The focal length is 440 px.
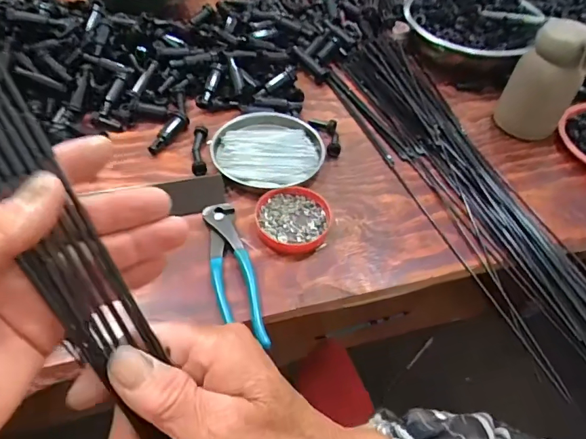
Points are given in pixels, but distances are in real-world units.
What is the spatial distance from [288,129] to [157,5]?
0.409 meters

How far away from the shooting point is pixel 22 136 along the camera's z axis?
0.189m

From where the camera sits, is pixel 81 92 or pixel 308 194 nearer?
pixel 308 194

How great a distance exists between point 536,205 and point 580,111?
19.9 cm

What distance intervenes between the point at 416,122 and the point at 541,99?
0.167 metres

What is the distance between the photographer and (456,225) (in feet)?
1.652

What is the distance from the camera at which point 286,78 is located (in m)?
0.631

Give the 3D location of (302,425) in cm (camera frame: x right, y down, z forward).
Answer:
(0.4, 9.2, 19.8)

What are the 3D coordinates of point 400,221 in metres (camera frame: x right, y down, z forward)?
(0.122, 0.003, 0.503)

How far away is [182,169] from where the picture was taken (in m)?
0.549

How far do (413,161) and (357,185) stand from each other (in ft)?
0.319

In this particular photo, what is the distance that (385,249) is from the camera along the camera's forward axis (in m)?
0.481

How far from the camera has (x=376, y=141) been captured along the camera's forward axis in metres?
0.591

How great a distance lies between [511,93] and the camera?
618 mm

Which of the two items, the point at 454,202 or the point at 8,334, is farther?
the point at 454,202

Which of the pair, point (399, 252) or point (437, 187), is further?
point (437, 187)

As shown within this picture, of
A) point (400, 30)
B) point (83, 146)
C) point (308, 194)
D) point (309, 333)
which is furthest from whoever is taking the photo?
point (309, 333)

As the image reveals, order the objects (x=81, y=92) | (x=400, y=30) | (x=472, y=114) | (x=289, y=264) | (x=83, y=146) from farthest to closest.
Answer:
(x=400, y=30)
(x=472, y=114)
(x=81, y=92)
(x=289, y=264)
(x=83, y=146)

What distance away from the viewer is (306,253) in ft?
1.514

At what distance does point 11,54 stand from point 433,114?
0.558 metres

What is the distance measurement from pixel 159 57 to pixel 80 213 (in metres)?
0.498

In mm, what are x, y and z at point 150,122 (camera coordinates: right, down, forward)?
(-188, -128, 586)

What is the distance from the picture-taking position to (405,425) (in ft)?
0.805
